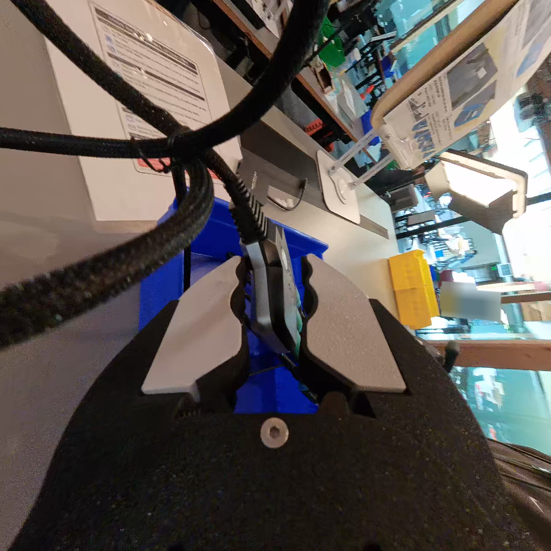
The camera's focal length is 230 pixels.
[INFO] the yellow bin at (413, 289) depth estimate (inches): 33
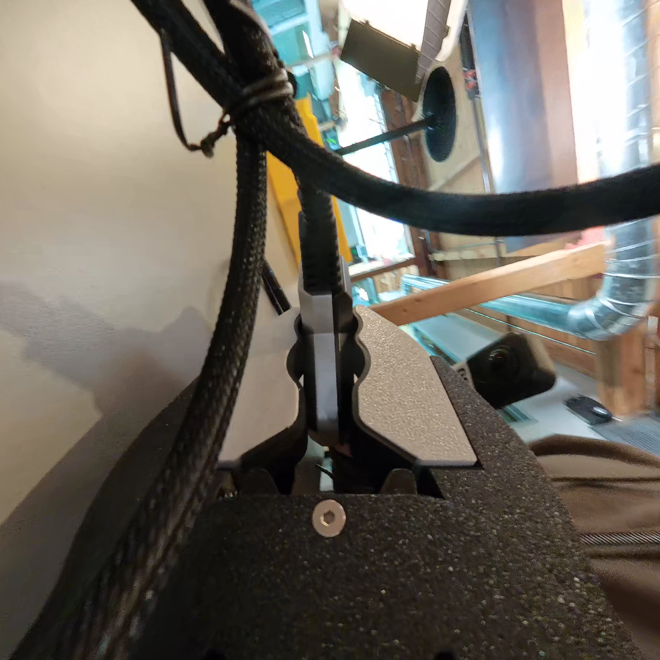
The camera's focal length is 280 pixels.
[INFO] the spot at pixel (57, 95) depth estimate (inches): 4
